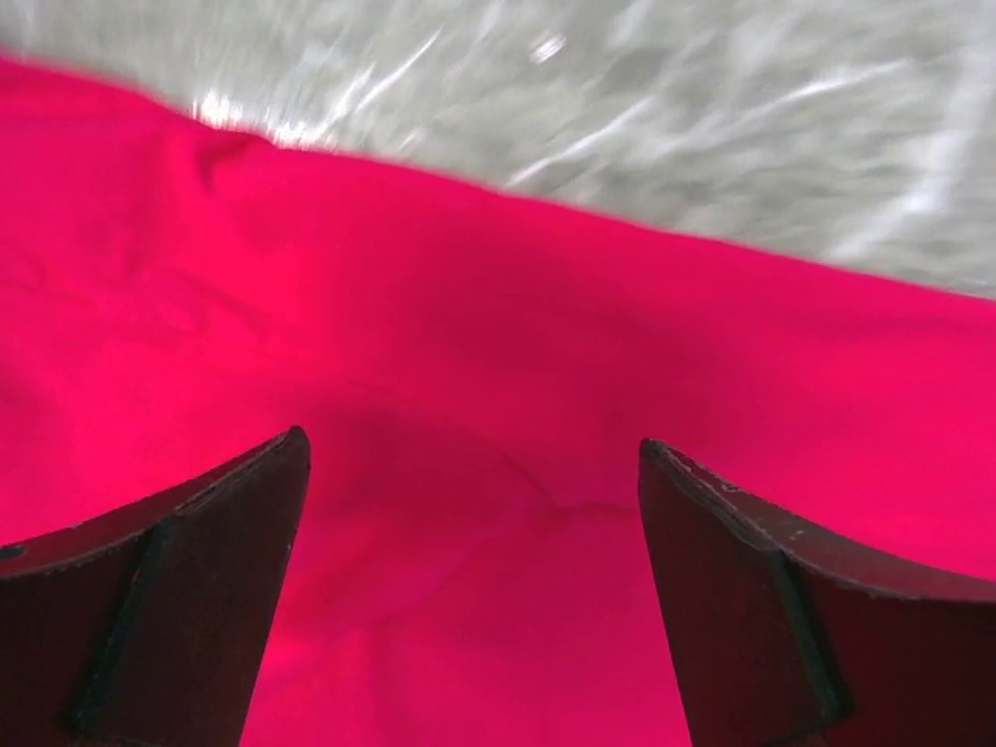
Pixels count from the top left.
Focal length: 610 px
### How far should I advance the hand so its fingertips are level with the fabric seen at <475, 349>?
5.3 cm

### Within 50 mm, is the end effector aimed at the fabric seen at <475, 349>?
yes

